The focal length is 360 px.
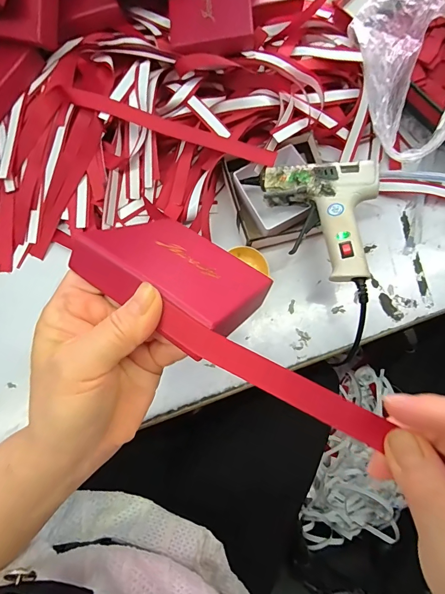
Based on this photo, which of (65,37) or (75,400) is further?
(65,37)

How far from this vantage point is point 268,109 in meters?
0.373

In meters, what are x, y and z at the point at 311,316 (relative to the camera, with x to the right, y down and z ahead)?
(0.094, 0.021, 0.377)

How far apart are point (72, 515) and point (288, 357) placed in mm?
261

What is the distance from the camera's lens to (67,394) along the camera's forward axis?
0.159 m

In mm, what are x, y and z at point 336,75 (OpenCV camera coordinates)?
(129, -250, 405)

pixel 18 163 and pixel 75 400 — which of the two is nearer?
pixel 75 400

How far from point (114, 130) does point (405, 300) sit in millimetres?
359

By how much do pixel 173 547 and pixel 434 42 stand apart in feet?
1.906

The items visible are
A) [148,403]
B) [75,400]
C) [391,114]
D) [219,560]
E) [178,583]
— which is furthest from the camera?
[219,560]

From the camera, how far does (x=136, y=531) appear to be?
343 millimetres

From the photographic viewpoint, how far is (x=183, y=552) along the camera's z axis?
33.7 centimetres

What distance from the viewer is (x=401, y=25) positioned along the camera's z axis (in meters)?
0.326

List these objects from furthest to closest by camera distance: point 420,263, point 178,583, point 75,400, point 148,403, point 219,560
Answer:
point 420,263 → point 219,560 → point 178,583 → point 148,403 → point 75,400

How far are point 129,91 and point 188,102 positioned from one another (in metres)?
0.064

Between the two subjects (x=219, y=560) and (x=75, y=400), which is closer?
(x=75, y=400)

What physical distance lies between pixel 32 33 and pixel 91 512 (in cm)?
47.9

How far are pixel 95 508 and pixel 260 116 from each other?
43.2cm

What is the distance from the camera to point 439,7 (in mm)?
293

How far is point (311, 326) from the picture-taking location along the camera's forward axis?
37.4 cm

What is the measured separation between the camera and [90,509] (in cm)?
34.9

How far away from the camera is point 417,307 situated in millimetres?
374

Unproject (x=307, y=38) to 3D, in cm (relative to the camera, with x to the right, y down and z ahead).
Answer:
(9.9, -30.0, 41.5)
